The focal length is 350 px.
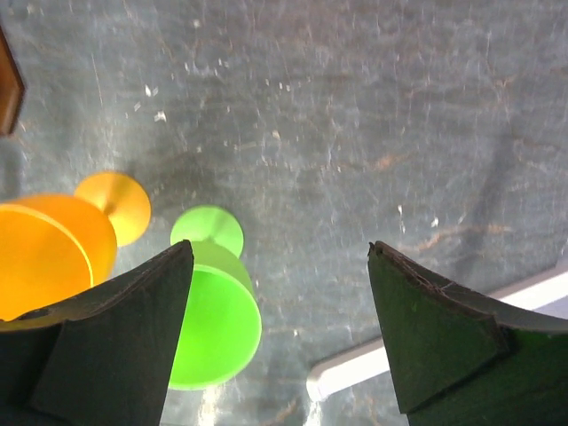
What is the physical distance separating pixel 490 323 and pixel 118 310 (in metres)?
0.08

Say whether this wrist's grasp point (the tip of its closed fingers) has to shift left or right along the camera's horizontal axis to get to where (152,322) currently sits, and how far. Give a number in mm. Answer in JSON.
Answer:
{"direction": "left", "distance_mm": 37}

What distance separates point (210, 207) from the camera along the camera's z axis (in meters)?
0.35

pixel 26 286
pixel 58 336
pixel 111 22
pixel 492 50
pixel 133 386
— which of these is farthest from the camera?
pixel 492 50

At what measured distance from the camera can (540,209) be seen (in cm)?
41.2

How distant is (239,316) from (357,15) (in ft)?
0.97

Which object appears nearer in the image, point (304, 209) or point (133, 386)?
point (133, 386)

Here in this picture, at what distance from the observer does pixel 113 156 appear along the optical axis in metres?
0.33

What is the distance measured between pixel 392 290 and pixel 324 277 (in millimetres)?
279

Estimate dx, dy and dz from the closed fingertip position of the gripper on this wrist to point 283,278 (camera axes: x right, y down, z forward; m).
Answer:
(0.002, 0.054, 0.237)

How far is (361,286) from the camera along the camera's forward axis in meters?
0.40

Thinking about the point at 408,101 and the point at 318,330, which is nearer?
the point at 408,101

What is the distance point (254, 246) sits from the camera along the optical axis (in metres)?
0.37

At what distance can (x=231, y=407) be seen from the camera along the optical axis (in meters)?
0.42

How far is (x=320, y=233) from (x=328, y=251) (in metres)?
0.02

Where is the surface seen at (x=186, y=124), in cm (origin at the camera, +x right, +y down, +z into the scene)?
(-9.3, -8.6, 33.3)

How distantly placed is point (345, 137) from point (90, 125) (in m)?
0.25

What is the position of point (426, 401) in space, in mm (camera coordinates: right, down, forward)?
(38, 50, 92)

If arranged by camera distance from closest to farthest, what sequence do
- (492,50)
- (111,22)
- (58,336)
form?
(58,336) < (111,22) < (492,50)

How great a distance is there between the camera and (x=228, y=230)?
362 mm

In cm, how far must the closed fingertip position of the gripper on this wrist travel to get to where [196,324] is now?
13.4

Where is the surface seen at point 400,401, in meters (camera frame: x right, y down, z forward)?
(0.038, 0.061, 0.111)

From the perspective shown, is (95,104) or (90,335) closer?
(90,335)

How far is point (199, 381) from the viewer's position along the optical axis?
21.5 cm

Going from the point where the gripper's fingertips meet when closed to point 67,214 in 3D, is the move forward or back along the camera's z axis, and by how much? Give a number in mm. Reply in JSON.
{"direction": "forward", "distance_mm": 45}

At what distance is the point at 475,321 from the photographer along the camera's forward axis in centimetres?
6.9

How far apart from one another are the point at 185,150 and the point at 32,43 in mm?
156
